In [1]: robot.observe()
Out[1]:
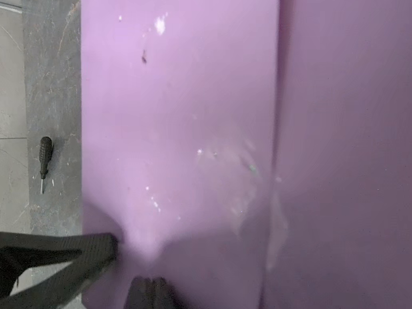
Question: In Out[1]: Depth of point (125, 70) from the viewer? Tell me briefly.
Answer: About 9.8 centimetres from the camera.

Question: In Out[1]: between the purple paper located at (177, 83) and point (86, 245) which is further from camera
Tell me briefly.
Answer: Point (86, 245) is further away.

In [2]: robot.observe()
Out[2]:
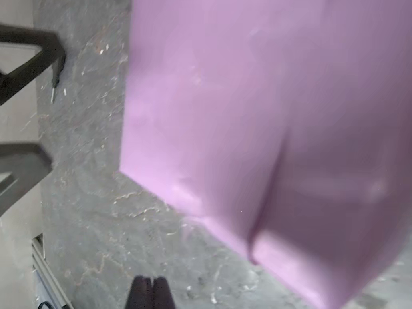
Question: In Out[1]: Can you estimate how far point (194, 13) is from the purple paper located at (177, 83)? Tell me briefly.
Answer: I'd say 1.9 centimetres.

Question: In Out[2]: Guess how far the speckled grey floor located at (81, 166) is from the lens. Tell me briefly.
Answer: Somewhere near 38.4 centimetres.

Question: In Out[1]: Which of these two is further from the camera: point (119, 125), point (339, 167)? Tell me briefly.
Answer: Point (119, 125) is farther.

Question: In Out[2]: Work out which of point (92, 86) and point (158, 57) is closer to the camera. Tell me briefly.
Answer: Should be point (158, 57).

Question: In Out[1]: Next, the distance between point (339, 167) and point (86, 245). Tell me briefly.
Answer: Around 10.1 centimetres.

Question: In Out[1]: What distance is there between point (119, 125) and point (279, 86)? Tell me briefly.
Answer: roughly 6.5 centimetres

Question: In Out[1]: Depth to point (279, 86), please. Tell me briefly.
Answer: Somewhere near 6.5 centimetres.

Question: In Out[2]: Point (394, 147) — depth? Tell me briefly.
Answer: About 8.7 centimetres.

